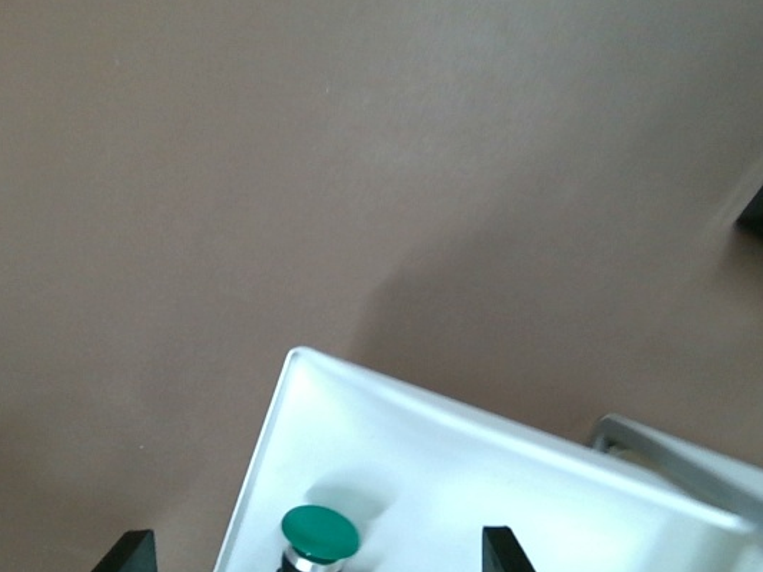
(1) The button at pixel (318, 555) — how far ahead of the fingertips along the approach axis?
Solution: 7.5 cm.
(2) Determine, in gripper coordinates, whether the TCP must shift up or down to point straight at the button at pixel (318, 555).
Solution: Down.
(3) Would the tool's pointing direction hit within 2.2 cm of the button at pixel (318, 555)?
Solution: No.
